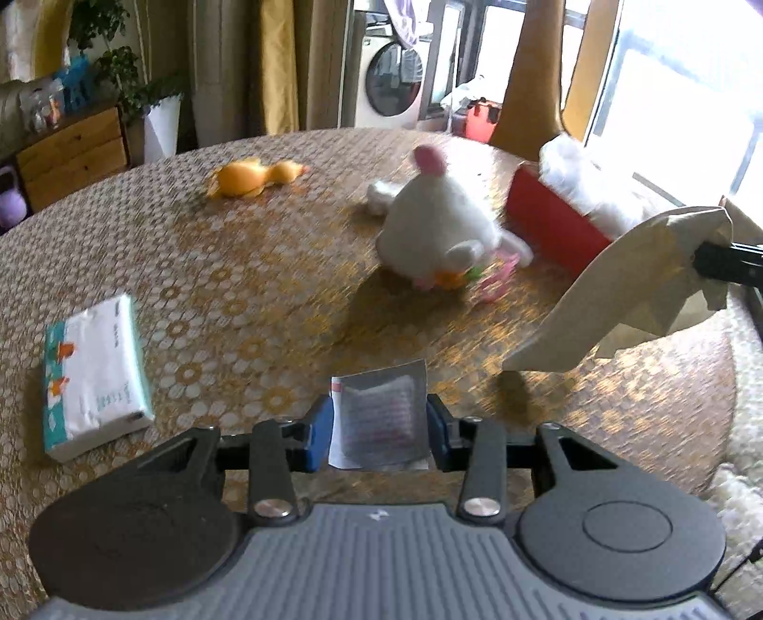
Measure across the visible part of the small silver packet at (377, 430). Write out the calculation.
Real size ≈ 4.2 cm
Edges: (375, 370), (379, 471)
Apparent size = √((379 - 375)² + (471 - 370)²) = 101 px
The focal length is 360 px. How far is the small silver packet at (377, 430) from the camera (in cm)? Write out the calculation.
Depth = focal length · real size / apparent size = 360 · 4.2 / 101 = 15.0 cm
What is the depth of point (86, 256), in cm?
28.4
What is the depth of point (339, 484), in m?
0.176
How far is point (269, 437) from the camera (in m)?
0.086
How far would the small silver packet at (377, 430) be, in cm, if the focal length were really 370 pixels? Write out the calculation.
Depth = focal length · real size / apparent size = 370 · 4.2 / 101 = 15.4 cm
